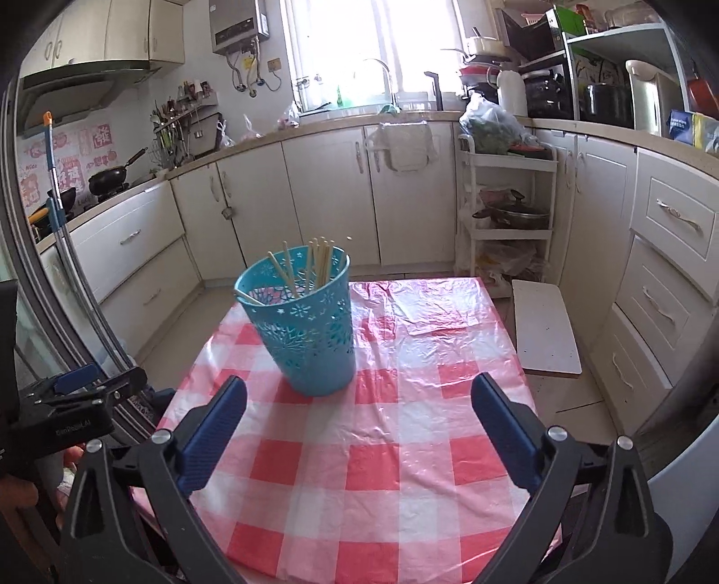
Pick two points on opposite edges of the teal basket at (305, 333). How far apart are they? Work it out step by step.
Physical span ~ 10.6 cm
Edge pixels: (254, 324), (351, 319)
Apparent span = sqrt((351 - 254)**2 + (324 - 319)**2) = 97 px
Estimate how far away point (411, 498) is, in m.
0.213
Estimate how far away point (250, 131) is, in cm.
124.4
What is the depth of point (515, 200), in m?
0.948
